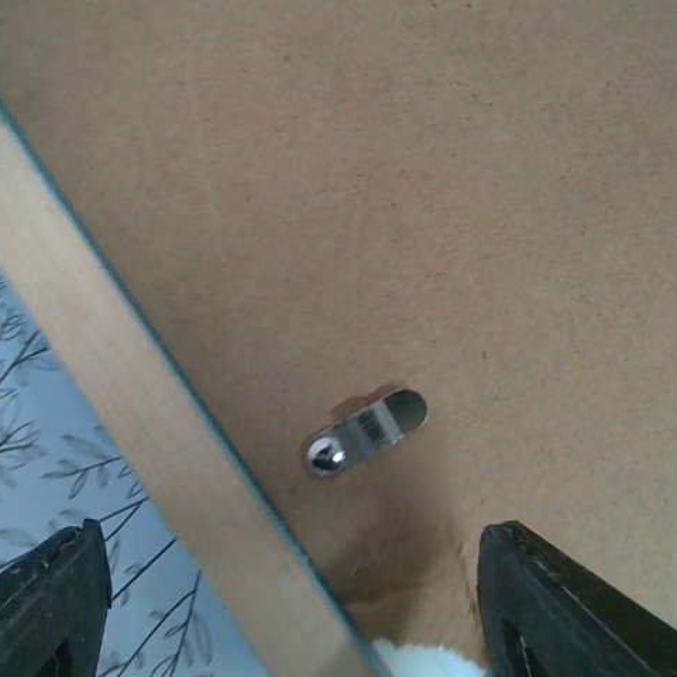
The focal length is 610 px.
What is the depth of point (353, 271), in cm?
12.2
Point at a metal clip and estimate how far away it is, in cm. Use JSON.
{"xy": [391, 416], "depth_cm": 11.5}
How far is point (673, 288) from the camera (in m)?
0.124
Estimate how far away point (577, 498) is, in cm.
11.9
